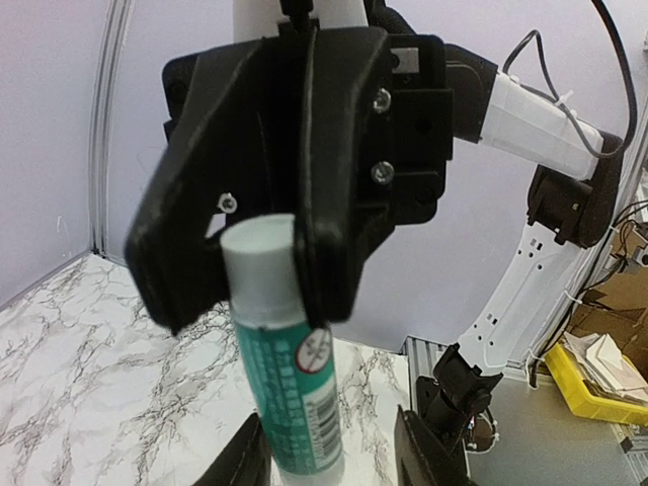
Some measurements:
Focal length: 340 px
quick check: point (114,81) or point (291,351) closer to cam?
Should be point (291,351).
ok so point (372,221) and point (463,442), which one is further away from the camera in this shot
Point (463,442) is the farther one.
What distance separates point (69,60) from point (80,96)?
About 3.3in apart.
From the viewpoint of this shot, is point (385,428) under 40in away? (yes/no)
yes
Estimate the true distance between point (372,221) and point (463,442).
19.5in or so.
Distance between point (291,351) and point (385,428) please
Roughly 18.3in in a straight line.
